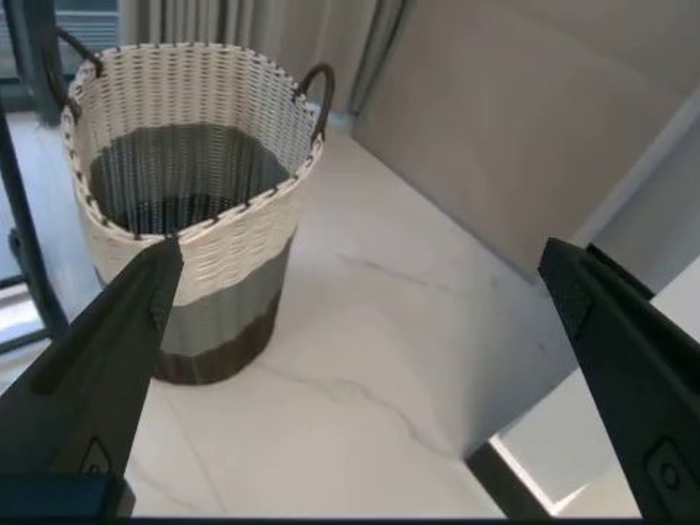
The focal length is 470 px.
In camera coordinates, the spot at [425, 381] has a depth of 100.3 cm.
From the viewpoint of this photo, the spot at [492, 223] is 140.3 cm away.
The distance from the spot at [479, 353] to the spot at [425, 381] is 17.7 cm.
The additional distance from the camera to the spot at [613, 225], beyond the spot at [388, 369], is 23.4 cm.
